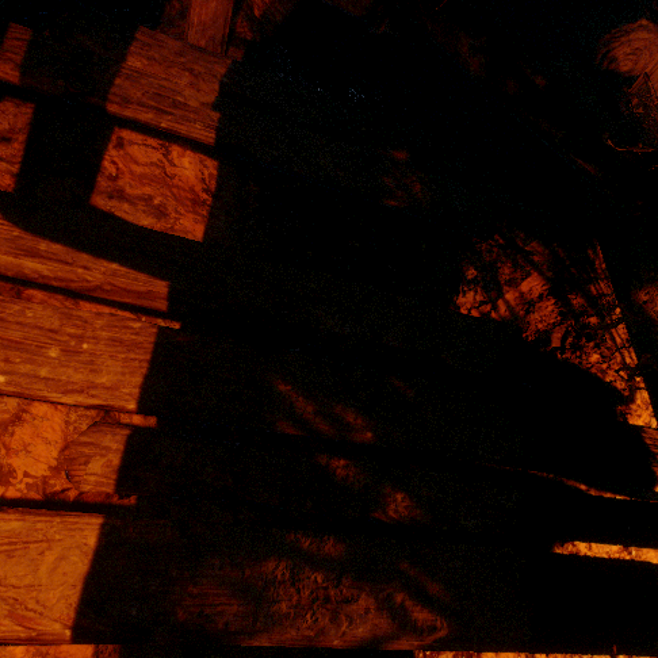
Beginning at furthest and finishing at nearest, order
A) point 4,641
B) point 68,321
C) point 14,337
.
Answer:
1. point 68,321
2. point 14,337
3. point 4,641

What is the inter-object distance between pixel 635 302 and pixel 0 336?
189 centimetres

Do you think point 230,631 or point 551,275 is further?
point 551,275

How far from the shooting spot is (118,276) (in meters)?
1.18

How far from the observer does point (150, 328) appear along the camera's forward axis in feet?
3.79

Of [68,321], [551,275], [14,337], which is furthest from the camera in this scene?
[551,275]

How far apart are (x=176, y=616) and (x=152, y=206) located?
1312 mm

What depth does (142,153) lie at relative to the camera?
1.63m

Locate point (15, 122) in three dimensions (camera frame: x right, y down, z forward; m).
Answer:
(-1.08, -0.70, 1.51)

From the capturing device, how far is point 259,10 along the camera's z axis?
215cm

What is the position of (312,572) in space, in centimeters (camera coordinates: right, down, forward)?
(-4, 58, 99)

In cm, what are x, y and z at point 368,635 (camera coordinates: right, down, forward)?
(9, 73, 97)

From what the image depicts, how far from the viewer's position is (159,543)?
910 millimetres

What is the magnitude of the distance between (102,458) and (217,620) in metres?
0.44

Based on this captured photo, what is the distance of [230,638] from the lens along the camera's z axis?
0.88 meters

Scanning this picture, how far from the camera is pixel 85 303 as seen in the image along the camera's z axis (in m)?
1.33

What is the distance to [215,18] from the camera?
1.88 metres

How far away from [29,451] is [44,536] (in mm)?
295

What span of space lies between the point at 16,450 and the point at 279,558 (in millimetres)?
709

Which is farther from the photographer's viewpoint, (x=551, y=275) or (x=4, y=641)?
(x=551, y=275)

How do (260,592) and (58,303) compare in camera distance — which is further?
(58,303)

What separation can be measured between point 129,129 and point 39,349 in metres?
1.00

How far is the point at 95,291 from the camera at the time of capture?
117 cm
